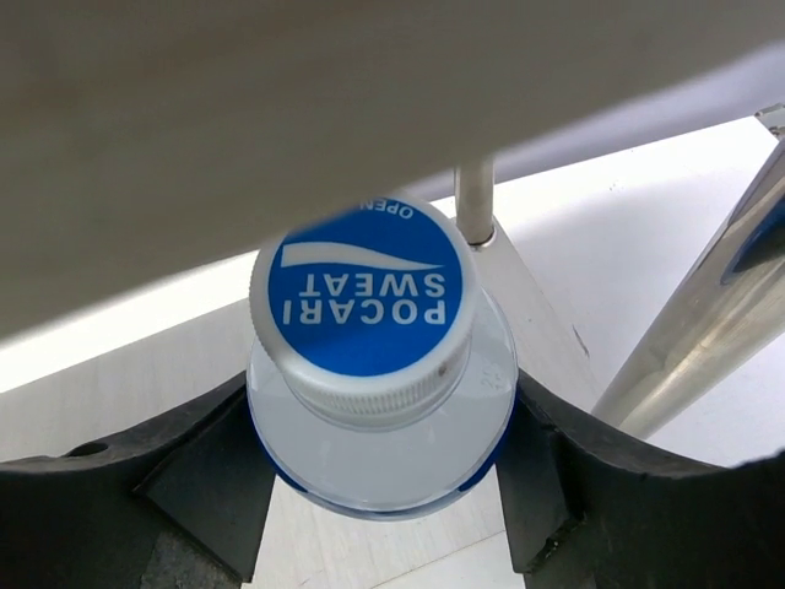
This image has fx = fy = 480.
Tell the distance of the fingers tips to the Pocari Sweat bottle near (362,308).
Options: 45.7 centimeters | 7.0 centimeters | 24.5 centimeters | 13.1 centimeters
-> 7.0 centimeters
